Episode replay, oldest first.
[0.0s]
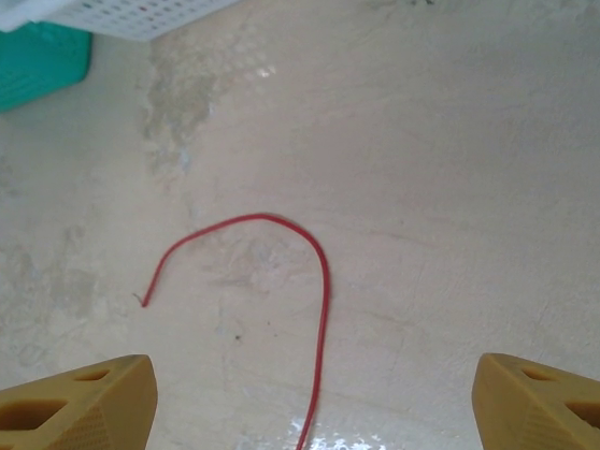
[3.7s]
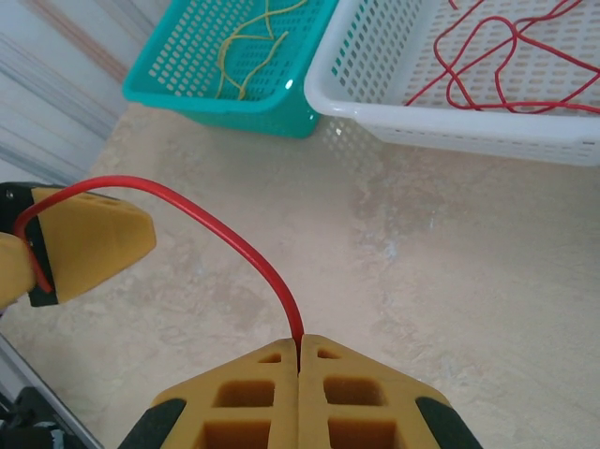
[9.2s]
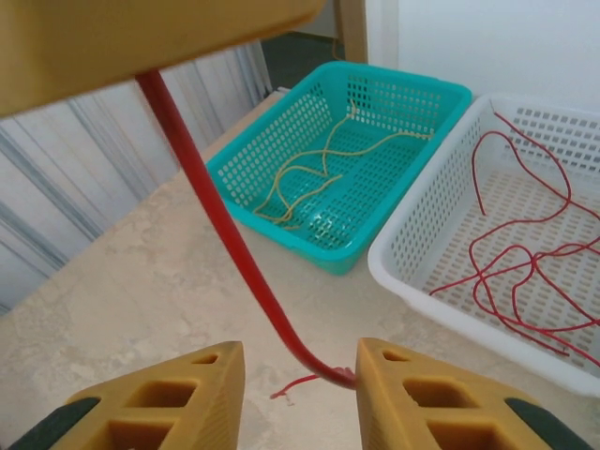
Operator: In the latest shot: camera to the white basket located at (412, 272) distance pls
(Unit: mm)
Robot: Somewhere near 448 millimetres.
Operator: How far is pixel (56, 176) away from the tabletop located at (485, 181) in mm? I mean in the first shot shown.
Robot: Around 398 millimetres, point to point.
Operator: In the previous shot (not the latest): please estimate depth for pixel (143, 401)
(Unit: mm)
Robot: Estimated at 395 millimetres.
